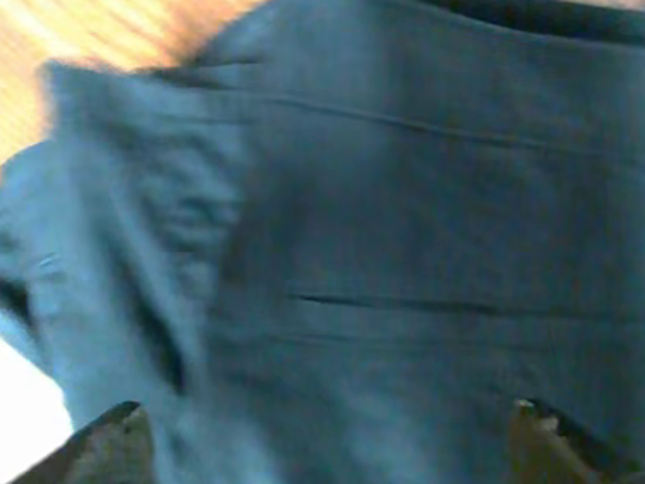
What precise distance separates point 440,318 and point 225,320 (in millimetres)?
82

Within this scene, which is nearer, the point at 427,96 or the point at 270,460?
the point at 270,460

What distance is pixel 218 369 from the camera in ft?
0.647

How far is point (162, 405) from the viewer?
196mm

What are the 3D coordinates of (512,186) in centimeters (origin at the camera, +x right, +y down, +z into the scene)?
(7.8, -2.3, 22.8)

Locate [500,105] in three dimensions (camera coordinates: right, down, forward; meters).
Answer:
(0.074, -0.057, 0.228)

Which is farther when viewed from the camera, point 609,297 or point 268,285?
point 609,297

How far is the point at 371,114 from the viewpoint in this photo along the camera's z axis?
0.220 m

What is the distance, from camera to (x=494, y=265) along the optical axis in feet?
0.729

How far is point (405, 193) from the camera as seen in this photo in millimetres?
220

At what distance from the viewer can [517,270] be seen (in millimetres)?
224

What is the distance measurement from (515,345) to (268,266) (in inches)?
4.04

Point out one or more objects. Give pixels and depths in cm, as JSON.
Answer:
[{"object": "navy shorts", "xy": [467, 232], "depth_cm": 22.2}]

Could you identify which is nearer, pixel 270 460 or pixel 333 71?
pixel 270 460

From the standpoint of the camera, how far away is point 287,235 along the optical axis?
0.691 ft

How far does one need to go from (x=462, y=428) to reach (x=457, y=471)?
0.61 inches

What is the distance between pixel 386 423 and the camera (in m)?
0.208

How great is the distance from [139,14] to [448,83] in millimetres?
134
